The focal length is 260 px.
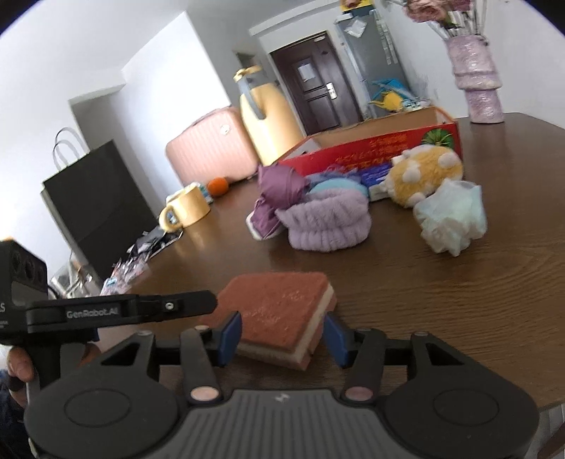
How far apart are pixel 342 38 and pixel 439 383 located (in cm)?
340.3

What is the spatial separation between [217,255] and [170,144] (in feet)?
1.94

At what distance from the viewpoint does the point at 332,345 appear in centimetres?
11.5

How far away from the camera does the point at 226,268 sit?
0.35 m

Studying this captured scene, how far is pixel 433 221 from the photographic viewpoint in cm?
18.7

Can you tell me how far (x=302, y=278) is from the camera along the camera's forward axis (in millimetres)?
206

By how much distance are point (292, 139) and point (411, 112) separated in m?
0.32

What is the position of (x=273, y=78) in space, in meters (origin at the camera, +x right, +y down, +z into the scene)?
(-0.166, -3.092, 3.911)

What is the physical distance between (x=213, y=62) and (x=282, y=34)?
7.227 ft

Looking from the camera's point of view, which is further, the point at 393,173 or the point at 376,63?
the point at 376,63

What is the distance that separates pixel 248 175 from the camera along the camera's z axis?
2.579 ft

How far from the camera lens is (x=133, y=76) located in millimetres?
2570

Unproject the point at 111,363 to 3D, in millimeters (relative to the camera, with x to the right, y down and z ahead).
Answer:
(-60, 38, 71)

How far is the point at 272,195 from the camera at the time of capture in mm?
288

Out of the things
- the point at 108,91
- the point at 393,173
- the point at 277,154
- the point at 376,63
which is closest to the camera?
the point at 393,173

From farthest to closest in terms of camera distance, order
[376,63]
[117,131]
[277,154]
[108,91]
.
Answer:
[117,131]
[108,91]
[376,63]
[277,154]

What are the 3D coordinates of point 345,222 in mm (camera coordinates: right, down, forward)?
(63, -31, 258)

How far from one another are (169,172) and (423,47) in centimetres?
340.3

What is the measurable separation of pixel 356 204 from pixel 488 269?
5.59 inches

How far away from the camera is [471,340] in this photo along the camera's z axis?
0.13 m

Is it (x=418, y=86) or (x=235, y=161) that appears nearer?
(x=235, y=161)

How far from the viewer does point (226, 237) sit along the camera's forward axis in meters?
0.45

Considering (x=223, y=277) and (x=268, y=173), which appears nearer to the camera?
(x=268, y=173)
